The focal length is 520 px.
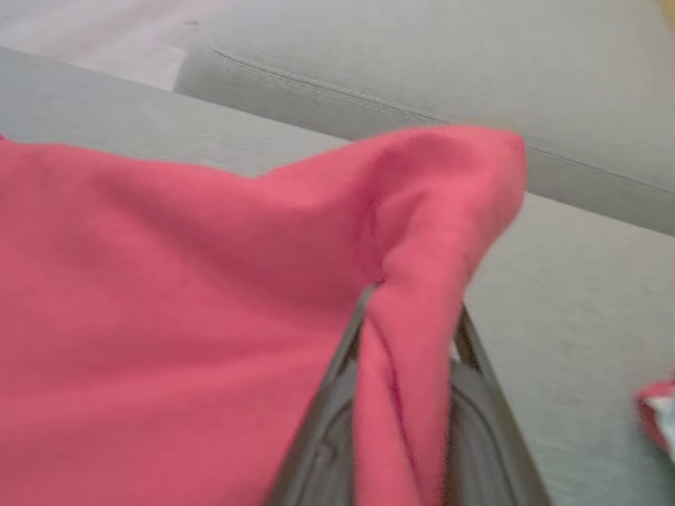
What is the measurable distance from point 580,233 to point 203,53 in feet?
1.191

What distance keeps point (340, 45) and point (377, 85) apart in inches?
2.29

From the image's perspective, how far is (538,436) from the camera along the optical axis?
16.8 cm

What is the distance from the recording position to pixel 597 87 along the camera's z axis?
1.508ft

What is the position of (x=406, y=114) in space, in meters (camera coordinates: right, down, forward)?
(0.059, -0.117, 0.431)

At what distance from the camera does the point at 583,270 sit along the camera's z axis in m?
0.246

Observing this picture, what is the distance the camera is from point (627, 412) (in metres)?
0.180

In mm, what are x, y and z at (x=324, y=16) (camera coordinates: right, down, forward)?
(-11, -227, 496)

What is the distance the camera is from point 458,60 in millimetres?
462

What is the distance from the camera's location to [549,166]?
41.2 centimetres

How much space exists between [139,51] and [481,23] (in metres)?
0.879

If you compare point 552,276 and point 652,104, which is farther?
point 652,104

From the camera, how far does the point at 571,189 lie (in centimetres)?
41.1

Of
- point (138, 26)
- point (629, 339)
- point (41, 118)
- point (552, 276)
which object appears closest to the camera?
point (629, 339)

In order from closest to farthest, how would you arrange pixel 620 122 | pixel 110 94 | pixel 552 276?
pixel 552 276 < pixel 110 94 < pixel 620 122

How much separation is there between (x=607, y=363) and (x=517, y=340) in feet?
0.127

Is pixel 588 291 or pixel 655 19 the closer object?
pixel 588 291

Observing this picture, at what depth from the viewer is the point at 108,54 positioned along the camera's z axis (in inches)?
44.52

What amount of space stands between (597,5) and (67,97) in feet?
2.113

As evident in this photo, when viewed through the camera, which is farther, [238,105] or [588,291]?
[238,105]

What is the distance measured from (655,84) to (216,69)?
0.433 metres

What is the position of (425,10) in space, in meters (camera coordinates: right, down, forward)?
(0.090, -0.248, 0.518)

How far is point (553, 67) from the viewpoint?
1.545 feet
